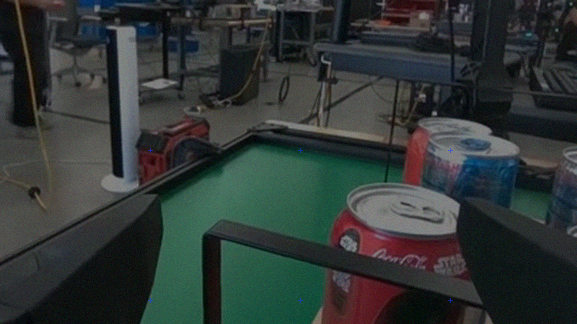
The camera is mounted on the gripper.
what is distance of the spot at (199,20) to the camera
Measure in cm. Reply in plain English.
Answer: From the viewpoint of this photo, the spot at (199,20) is 419 centimetres away.
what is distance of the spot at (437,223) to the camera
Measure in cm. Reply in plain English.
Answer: Measured from the camera, the spot at (437,223) is 20 centimetres away.
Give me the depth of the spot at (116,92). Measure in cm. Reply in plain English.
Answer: The depth at the spot at (116,92) is 223 centimetres.
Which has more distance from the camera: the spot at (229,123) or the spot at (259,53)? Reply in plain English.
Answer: Given the spot at (259,53) and the spot at (229,123), the farther one from the lens is the spot at (259,53).
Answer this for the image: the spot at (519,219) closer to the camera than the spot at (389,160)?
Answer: yes
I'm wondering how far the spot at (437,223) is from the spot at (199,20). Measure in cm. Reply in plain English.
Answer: In the real scene, the spot at (199,20) and the spot at (437,223) are separated by 430 centimetres, point to point.
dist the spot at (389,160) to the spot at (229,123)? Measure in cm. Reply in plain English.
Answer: The spot at (389,160) and the spot at (229,123) are 275 centimetres apart.
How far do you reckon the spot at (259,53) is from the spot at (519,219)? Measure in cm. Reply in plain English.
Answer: Taking depth into account, the spot at (259,53) and the spot at (519,219) are 413 centimetres apart.
